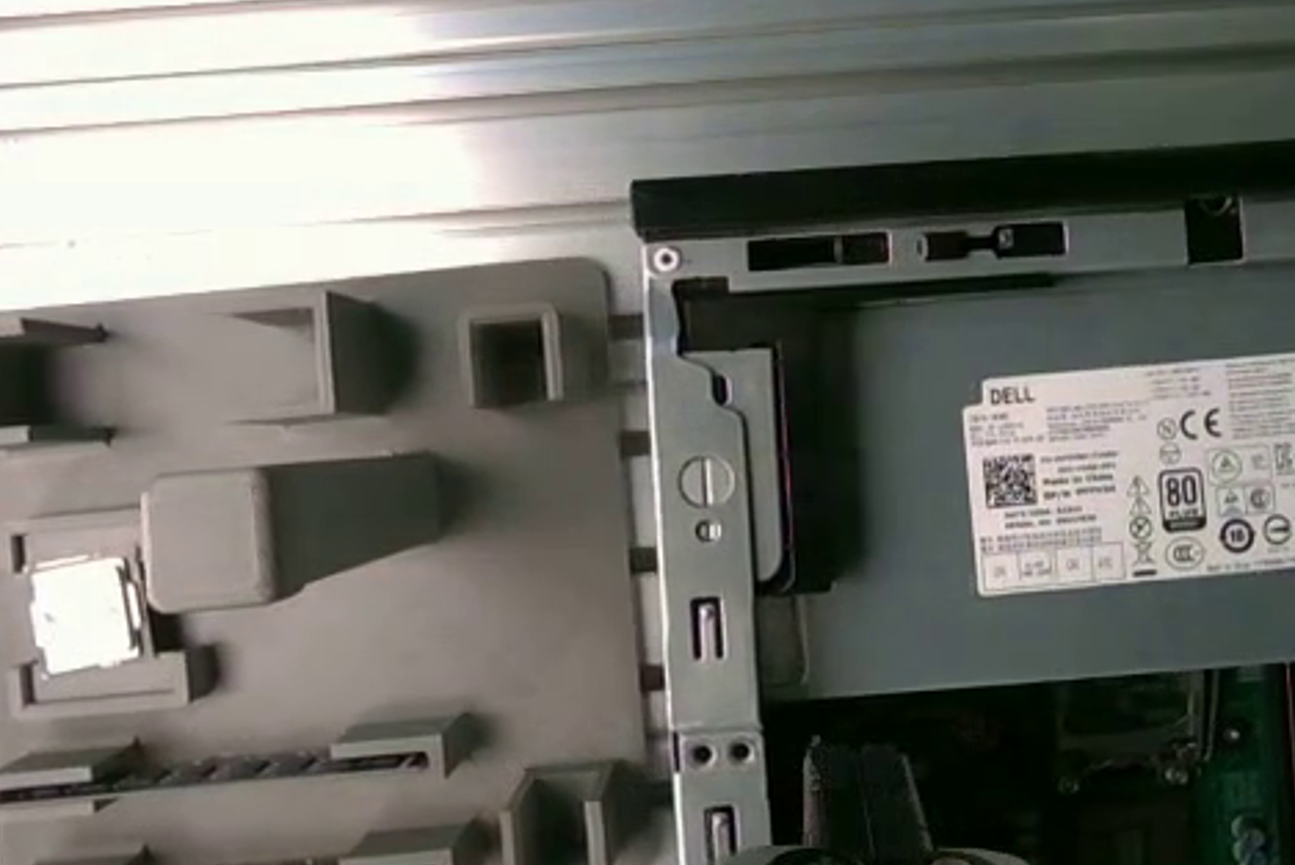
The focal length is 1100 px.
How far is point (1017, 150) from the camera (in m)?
0.376
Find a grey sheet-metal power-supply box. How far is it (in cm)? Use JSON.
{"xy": [1092, 498], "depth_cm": 21.4}
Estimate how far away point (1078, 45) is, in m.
0.378
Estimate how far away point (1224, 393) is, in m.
0.215
